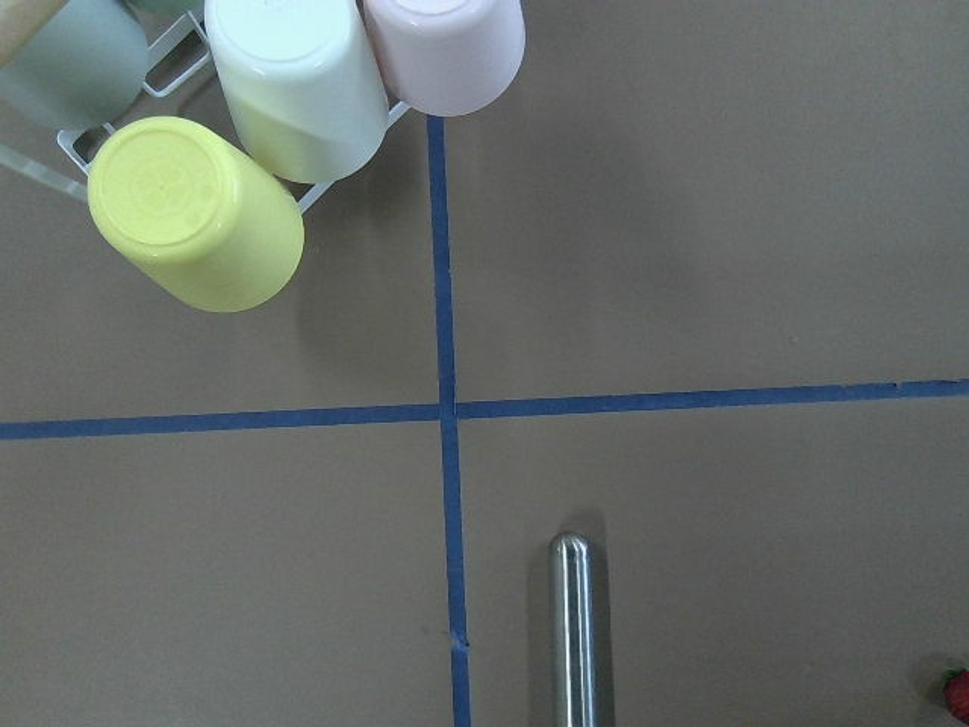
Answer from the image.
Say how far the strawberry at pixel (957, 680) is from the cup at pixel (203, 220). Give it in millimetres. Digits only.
465
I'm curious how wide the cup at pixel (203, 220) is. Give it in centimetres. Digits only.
6.1
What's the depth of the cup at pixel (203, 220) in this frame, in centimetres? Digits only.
26.2
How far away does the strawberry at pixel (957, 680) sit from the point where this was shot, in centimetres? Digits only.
40.1
